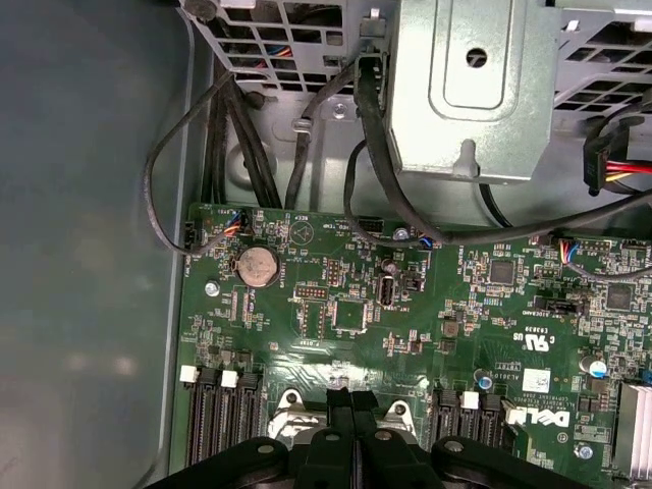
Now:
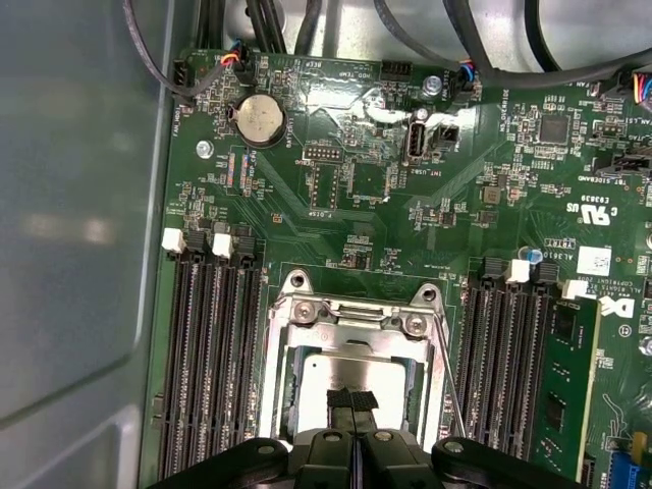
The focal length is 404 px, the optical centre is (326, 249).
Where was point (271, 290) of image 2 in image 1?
[270, 405]
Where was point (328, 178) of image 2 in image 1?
[315, 313]
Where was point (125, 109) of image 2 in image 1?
[148, 278]
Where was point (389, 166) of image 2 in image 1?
[366, 303]
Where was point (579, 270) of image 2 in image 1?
[524, 388]
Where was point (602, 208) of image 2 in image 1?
[542, 337]
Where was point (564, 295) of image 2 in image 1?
[507, 420]
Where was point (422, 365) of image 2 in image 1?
hidden
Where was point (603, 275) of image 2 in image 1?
[544, 392]
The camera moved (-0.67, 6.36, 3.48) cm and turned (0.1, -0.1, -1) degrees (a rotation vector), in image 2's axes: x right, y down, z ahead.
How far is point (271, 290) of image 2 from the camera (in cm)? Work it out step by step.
In image 1: (270, 405)
Lens distortion: small
With the camera's turn undone = (270, 405) rotated by (-0.1, 0.1, 1) degrees = (268, 405)
Disparity in y = 405 - 290 = 115 px
Pixels from centre = 405 - 249 = 156 px
Depth = (focal length * move down - pixels from centre * move ahead) / disparity = (404 * 6.36 - 156 * 3.48) / 115 = (2569.44 - 542.88) / 115 = 2026.56 / 115 = 17.6 cm
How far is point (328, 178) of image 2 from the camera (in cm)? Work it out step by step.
In image 1: (315, 313)
Lens distortion: small
With the camera's turn undone = (315, 313) rotated by (-0.1, 0.1, 1) degrees = (315, 314)
Disparity in y = 314 - 178 = 136 px
Pixels from centre = 314 - 249 = 65 px
Depth = (focal length * move down - pixels from centre * move ahead) / disparity = (404 * 6.36 - 65 * 3.48) / 136 = (2569.44 - 226.2) / 136 = 2343.24 / 136 = 17.2 cm
